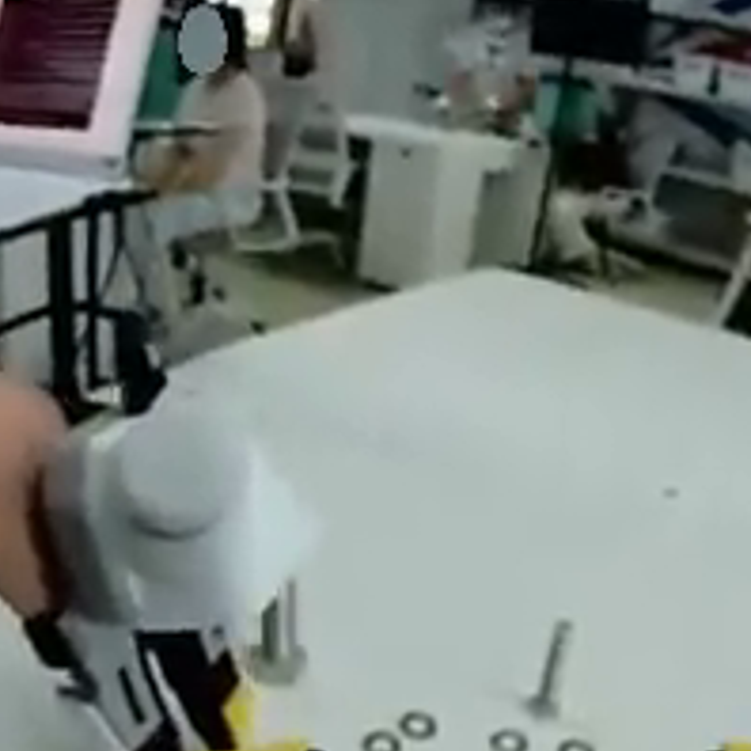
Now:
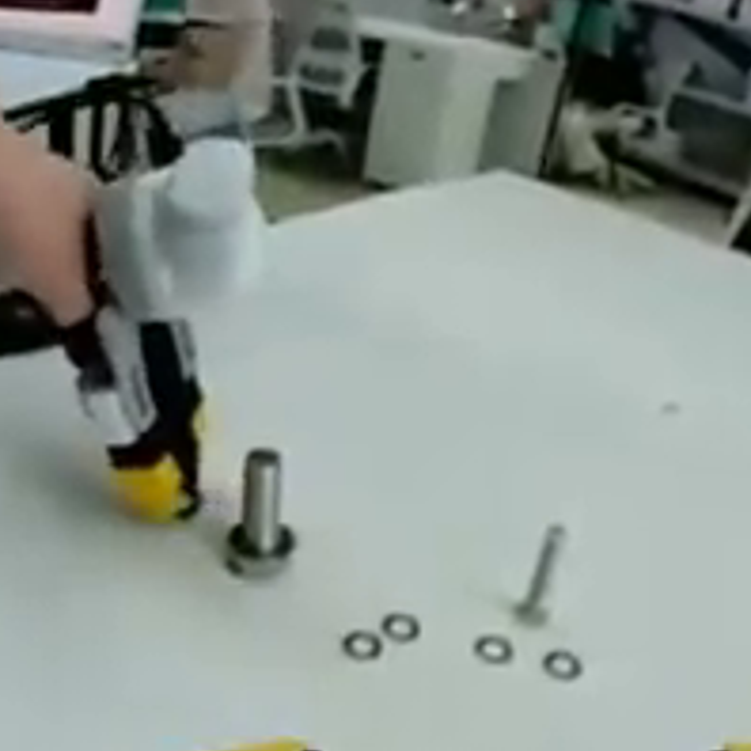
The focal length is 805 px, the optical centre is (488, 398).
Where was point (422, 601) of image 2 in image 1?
[438, 699]
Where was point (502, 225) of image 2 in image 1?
[496, 323]
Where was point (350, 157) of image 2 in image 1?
[344, 257]
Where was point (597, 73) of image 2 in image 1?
[582, 159]
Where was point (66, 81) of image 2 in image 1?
[61, 198]
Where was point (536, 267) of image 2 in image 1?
[532, 363]
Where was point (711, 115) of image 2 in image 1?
[697, 192]
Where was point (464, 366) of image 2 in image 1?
[466, 466]
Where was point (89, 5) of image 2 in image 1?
[81, 121]
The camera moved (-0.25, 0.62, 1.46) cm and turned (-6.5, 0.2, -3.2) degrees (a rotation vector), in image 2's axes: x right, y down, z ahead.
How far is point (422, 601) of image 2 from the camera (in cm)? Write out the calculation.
Match in image 1: (438, 699)
Lens distortion: too large to triangulate
Depth: about 41.0 cm
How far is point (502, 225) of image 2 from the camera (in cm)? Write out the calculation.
Match in image 1: (496, 323)
Lens distortion: small
With the camera's turn undone = (496, 323) rotated by (6.5, -0.2, 3.2) degrees = (500, 230)
Shift in y = 230 - 225 = 5 px, too small to triangulate
Depth: about 103.1 cm
